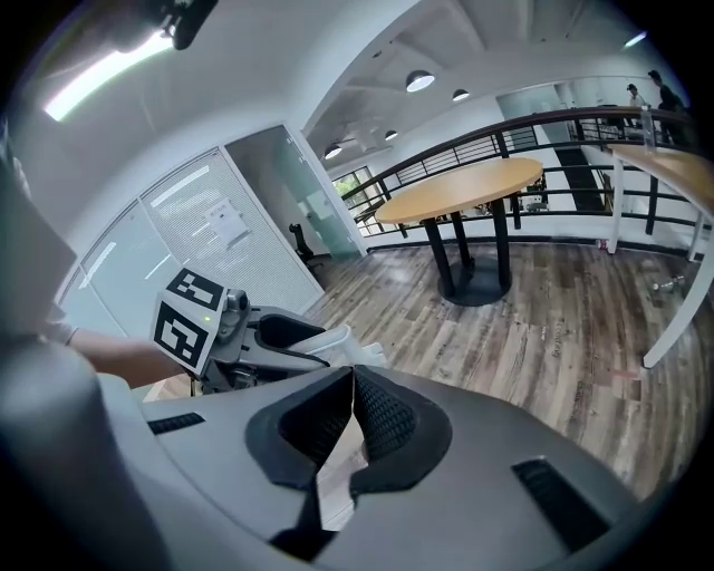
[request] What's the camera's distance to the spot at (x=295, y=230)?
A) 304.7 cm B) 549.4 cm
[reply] A
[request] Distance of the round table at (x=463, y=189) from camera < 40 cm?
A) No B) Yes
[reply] A
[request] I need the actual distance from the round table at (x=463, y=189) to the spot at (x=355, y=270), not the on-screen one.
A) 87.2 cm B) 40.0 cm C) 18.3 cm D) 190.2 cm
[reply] D
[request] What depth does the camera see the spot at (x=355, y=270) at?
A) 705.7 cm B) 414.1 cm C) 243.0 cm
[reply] C
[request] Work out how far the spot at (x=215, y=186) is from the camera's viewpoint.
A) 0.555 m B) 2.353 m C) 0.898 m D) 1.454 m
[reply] D
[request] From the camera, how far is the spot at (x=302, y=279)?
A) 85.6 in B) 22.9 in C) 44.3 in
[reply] A
